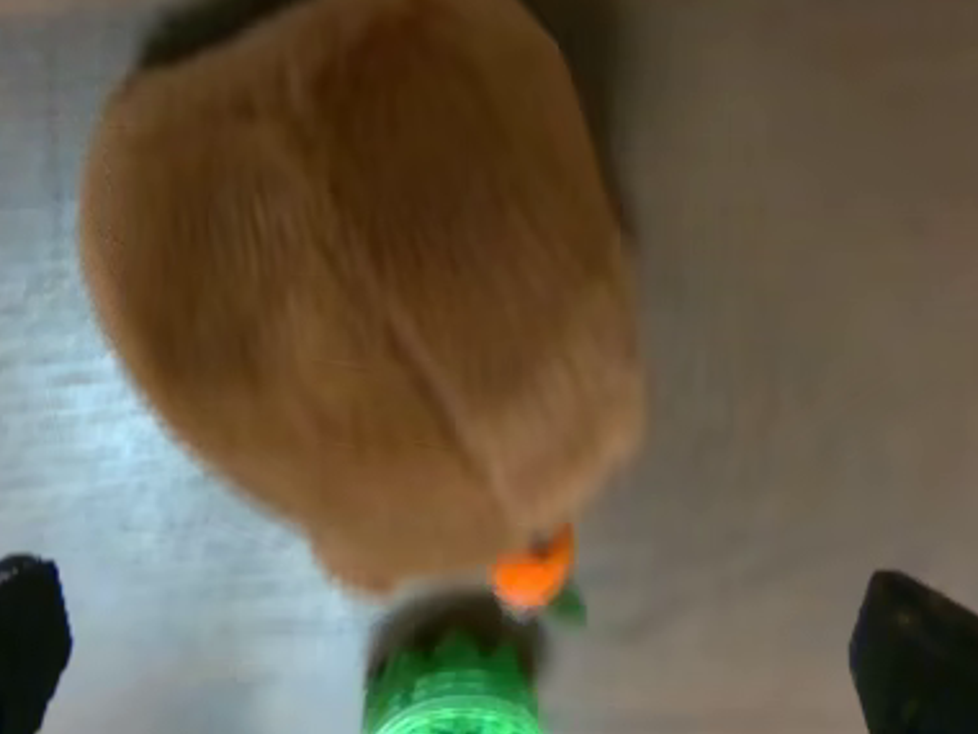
In the gripper's forward direction, the gap from the tips to the brown plush toy measures 0.024 m.
With respect to the fingers, the brown plush toy is located on the left.
